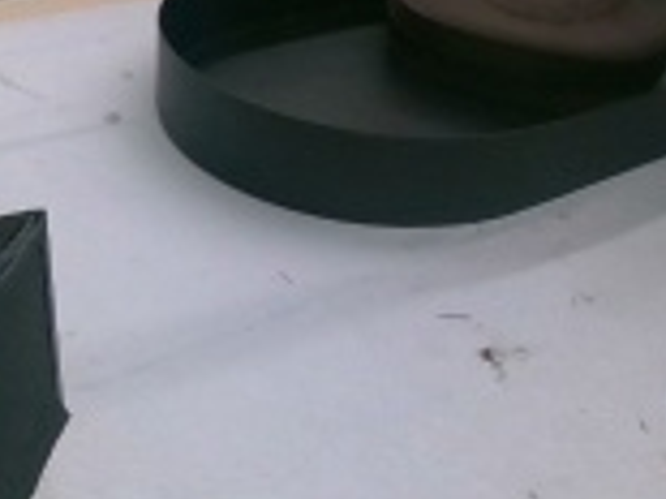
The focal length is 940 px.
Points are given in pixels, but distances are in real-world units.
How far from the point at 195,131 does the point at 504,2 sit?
0.477 feet

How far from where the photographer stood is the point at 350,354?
0.233 metres

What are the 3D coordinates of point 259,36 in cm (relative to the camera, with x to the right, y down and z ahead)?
(-3.0, -8.6, 37.8)

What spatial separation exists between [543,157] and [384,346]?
0.087 m

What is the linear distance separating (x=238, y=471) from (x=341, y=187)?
10.3 centimetres

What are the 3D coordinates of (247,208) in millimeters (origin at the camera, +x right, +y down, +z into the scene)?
(-26, -12, 282)

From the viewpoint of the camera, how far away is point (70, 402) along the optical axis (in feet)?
0.682

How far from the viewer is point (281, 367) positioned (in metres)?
0.226

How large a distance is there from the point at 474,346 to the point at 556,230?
69mm

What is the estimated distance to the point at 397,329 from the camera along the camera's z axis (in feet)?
0.797

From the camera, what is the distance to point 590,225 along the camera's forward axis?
0.975 ft

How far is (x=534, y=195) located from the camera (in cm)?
29.5

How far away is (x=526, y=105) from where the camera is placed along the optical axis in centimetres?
36.0

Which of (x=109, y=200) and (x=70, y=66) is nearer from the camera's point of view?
(x=109, y=200)

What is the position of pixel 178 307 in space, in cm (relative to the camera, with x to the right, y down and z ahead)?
(-4.0, 1.5, 24.0)

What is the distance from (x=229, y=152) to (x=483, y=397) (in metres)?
0.110

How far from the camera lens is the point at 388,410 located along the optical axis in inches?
8.57

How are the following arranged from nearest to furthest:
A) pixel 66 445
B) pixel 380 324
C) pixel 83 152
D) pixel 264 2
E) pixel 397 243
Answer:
pixel 66 445
pixel 380 324
pixel 397 243
pixel 83 152
pixel 264 2

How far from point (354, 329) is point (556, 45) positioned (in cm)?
15.9

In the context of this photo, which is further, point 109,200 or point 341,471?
point 109,200

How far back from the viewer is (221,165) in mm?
289

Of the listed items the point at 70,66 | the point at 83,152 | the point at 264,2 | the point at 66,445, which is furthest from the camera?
the point at 264,2
